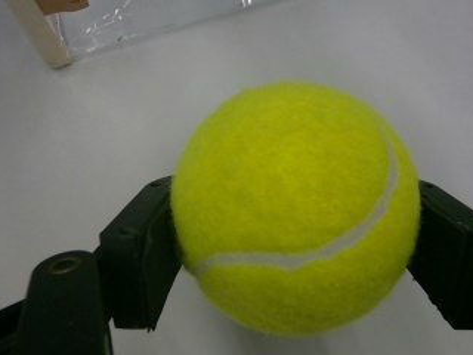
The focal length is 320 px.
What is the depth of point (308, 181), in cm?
6.5
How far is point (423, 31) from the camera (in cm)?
17.1
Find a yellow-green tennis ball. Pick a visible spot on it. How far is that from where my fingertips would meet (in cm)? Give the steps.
Where the fingertips would meet: pixel (286, 196), depth ≈ 11.2 cm
Yellow-green tennis ball: pixel (294, 181), depth ≈ 6.5 cm
Ahead = object depth − fingertip depth = 6.5 − 11.2 = -4.7 cm
Right of the fingertips ≈ -0.2 cm
Down from the fingertips ≈ -0.6 cm
Straight-line distance = √(ahead² + right² + down²) = √((-4.7)² + (-0.2)² + (-0.6)²) = 4.7 cm
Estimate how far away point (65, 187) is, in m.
0.140
